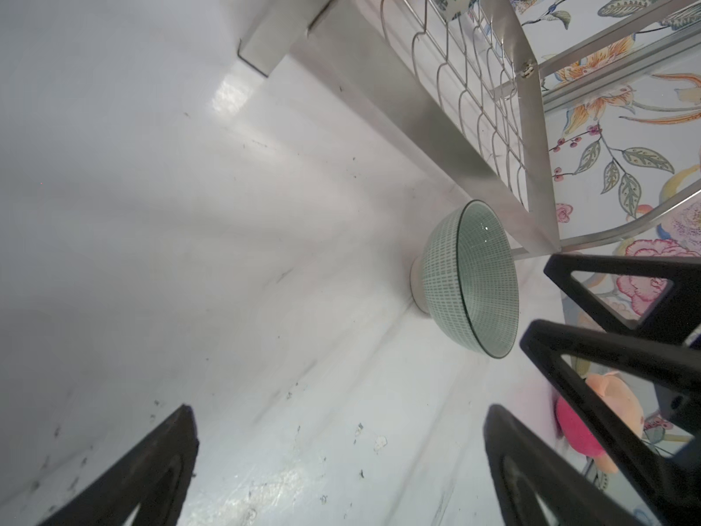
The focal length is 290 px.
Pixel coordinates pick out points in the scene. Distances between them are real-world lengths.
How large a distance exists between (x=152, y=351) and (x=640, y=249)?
0.828 metres

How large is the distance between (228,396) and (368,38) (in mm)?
178

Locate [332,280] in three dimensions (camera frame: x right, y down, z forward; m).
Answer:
(-0.012, 0.011, 0.194)

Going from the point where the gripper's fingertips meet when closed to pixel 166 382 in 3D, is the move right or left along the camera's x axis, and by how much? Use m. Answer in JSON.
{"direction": "left", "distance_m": 0.074}

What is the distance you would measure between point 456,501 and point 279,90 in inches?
13.06

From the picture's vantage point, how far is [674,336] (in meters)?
0.183

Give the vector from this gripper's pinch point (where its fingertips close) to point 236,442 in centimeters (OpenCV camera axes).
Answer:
(-5.0, 3.1, 4.5)

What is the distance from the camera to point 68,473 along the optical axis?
10.0 centimetres

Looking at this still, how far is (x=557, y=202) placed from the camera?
0.715 meters

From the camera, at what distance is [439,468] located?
0.251m

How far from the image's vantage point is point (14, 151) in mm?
98

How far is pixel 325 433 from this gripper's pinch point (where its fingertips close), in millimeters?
93

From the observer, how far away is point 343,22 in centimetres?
14.1

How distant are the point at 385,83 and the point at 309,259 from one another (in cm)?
10.6

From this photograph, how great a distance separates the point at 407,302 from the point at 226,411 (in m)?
0.157

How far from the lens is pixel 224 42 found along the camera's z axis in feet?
0.524

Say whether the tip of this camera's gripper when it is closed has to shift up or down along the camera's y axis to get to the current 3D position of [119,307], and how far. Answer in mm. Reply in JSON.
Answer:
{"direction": "up", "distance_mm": 32}

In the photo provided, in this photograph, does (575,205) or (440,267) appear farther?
(575,205)

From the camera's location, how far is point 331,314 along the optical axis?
7.46 inches

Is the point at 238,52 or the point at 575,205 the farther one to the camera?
the point at 575,205

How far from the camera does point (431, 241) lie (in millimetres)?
218

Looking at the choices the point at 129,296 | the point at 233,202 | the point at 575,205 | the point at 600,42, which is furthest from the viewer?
the point at 575,205

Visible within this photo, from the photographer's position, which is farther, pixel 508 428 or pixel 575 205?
pixel 575 205

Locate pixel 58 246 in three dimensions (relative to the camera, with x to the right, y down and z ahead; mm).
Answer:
(-107, -6, 104)

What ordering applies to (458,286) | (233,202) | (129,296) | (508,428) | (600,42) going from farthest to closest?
(600,42) > (458,286) > (233,202) > (129,296) > (508,428)

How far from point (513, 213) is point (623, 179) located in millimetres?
557

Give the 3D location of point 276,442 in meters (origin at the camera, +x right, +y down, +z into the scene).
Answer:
(-0.039, 0.087, 0.154)
